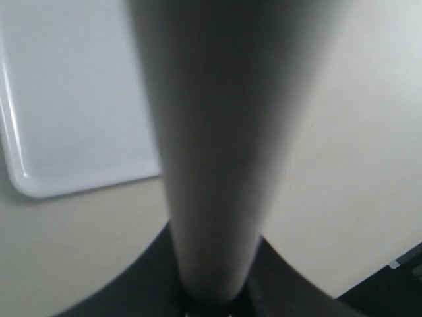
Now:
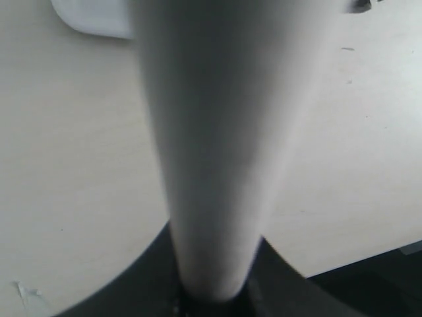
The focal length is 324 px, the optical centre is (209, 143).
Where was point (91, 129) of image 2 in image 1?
[60, 271]
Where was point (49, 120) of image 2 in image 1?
[25, 275]
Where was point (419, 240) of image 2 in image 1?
[365, 275]
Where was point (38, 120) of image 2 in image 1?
[17, 277]
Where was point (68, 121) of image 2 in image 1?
[40, 270]
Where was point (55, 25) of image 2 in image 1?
[12, 200]
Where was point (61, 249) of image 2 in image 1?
out of view
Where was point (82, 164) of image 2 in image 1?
[59, 301]
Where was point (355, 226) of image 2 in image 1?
hidden
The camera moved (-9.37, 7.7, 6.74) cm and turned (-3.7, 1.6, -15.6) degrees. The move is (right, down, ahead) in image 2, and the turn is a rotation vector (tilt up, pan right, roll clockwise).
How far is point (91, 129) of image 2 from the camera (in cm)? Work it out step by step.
Same point in image 1: (60, 271)
Lens distortion: small
Corrected for the turn = (60, 271) rotated by (3.7, -1.6, 15.6) degrees = (26, 204)
Shift in y = 204 − 129 = 75 px
Pixels from centre = 204 − 143 = 61 px
Depth = (focal length × move down − pixels from centre × move ahead) ÷ shift = (324 × 7.7 − 61 × 6.74) ÷ 75 = (2494.8 − 411.14) ÷ 75 = 2083.66 ÷ 75 = 27.8 cm
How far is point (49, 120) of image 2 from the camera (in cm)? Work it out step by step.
Same point in image 1: (25, 275)
Lens distortion: small
Corrected for the turn = (25, 275) rotated by (3.7, -1.6, 15.6) degrees = (-10, 199)
Shift in y = 199 − 120 = 79 px
Pixels from centre = 199 − 143 = 56 px
Depth = (focal length × move down − pixels from centre × move ahead) ÷ shift = (324 × 7.7 − 56 × 6.74) ÷ 79 = (2494.8 − 377.44) ÷ 79 = 2117.36 ÷ 79 = 26.8 cm
